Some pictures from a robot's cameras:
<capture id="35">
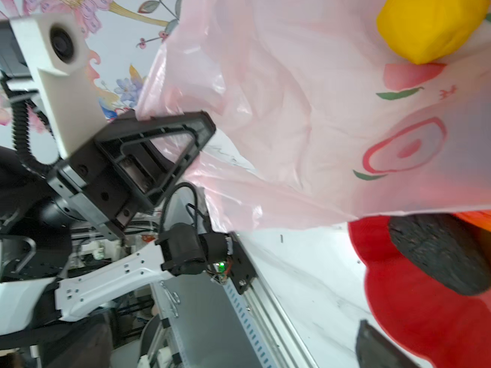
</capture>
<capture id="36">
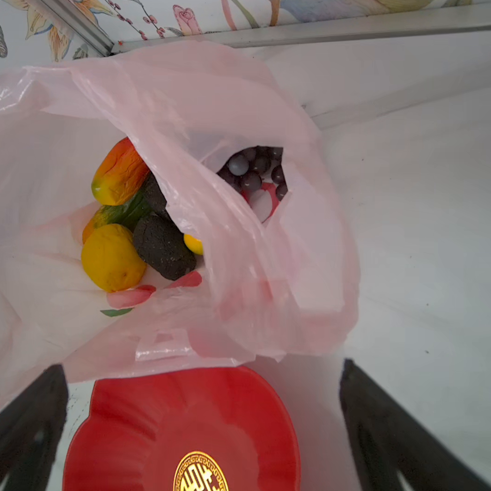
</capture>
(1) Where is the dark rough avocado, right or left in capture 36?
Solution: left
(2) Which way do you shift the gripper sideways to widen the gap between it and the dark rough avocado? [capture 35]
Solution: left
